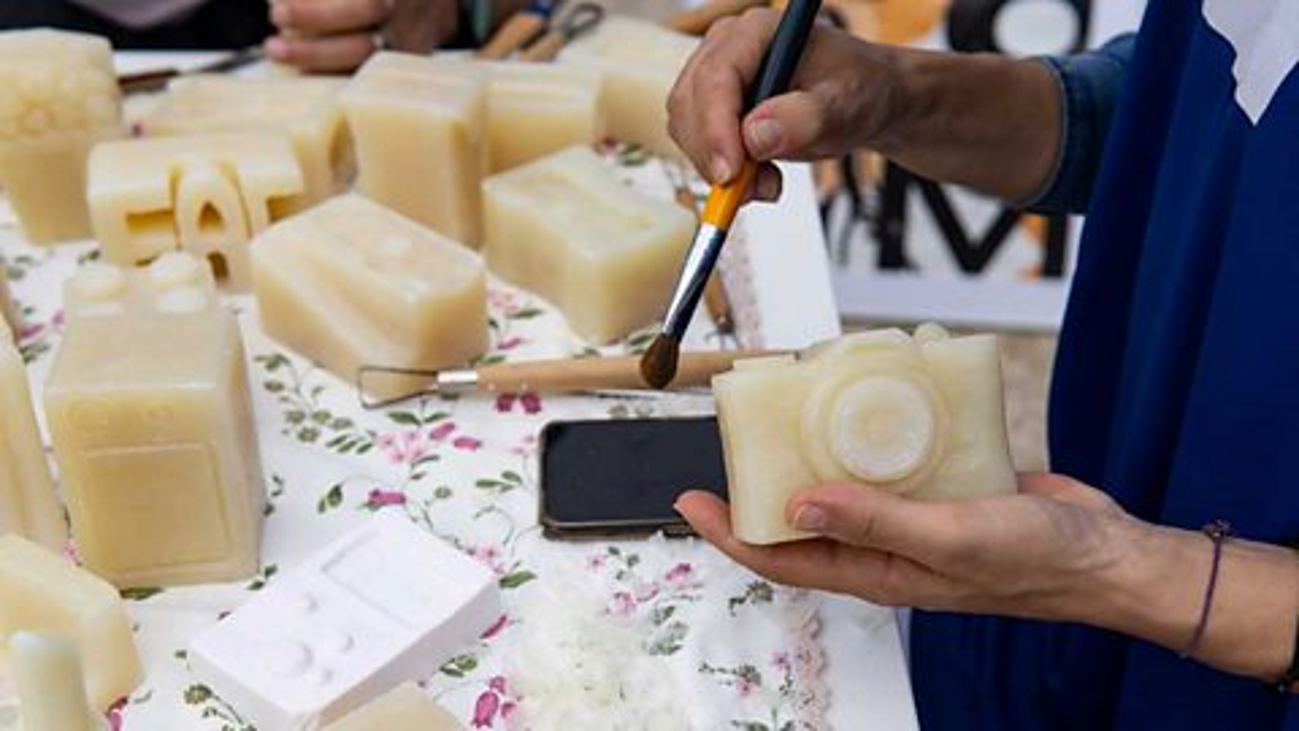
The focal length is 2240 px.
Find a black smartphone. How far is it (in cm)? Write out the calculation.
Position in the image: (626, 475)
Opposite edges: (539, 491), (721, 456)
Apparent size = √((721 - 539)² + (491 - 456)²) = 185 px
Actual size ≈ 8.2 cm
Distance = focal length · actual size / apparent size = 2240 · 8.2 / 185 = 99.3 cm
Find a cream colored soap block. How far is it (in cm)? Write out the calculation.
Position in the image: (155, 429)
Opposite edges: (133, 274), (179, 583)
Apparent size = √((179 - 133)² + (583 - 274)²) = 312 px
Actual size ≈ 13.0 cm
Distance = focal length · actual size / apparent size = 2240 · 13.0 / 312 = 93.3 cm
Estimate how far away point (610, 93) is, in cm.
124.9
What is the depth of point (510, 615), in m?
0.935
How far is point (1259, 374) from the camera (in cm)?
91.6
